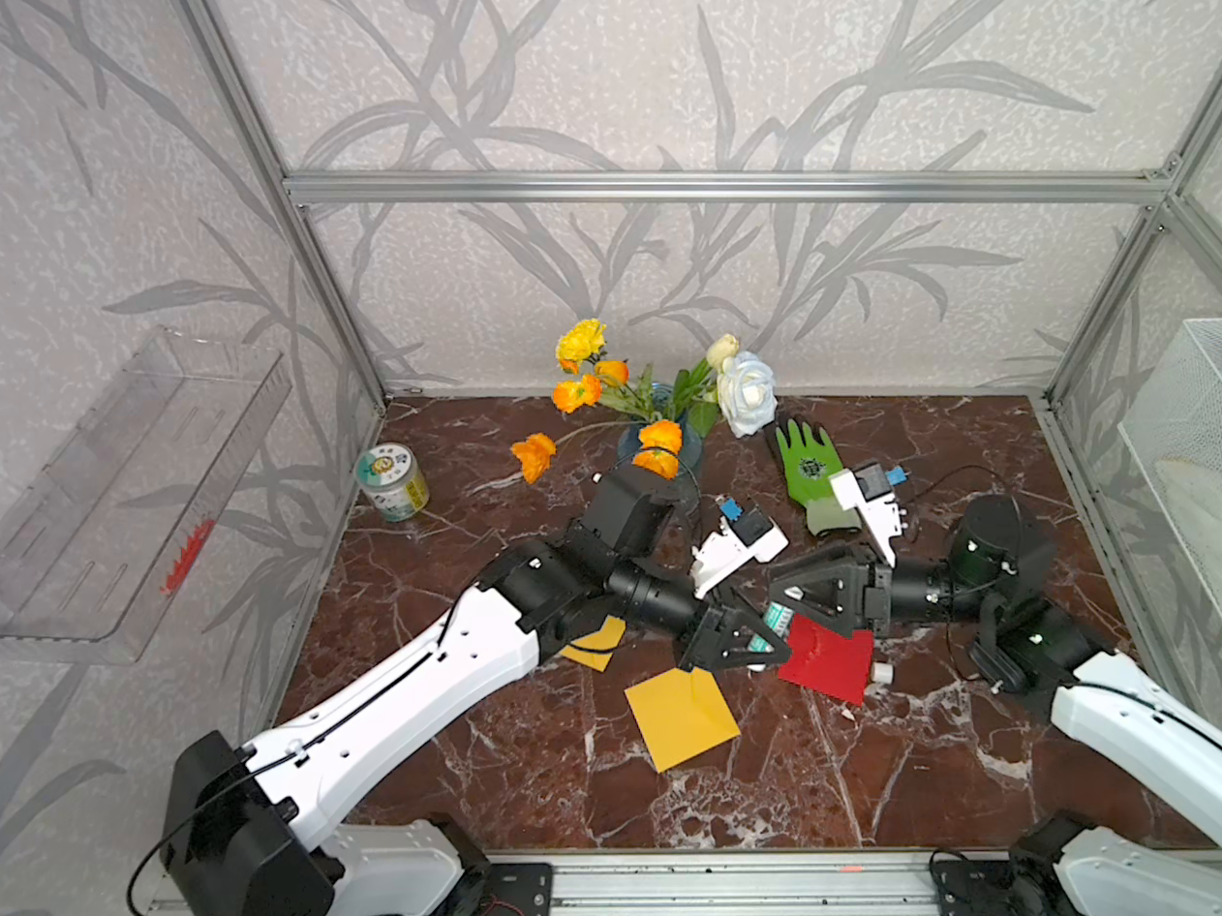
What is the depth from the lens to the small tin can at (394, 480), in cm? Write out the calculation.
Opposite edges: (370, 446), (417, 513)
Physical size: about 11.9 cm
Apparent size = sqrt((417 - 370)^2 + (513 - 446)^2) = 82 px
Focal length: about 710 px
Depth = focal length * physical size / apparent size = 710 * 11.9 / 82 = 103.0 cm
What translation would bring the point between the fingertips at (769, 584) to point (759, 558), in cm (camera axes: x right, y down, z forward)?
-1.3, -2.9, -3.7
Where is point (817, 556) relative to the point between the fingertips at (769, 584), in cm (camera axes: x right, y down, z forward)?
4.8, -2.3, 1.9
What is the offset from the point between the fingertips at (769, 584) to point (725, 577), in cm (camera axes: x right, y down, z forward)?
-4.2, -1.4, -4.6
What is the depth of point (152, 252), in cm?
76.2
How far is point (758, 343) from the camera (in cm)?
120.2
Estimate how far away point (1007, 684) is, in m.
0.56
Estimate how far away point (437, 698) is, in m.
0.47
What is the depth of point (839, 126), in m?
0.93
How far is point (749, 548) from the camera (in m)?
0.61
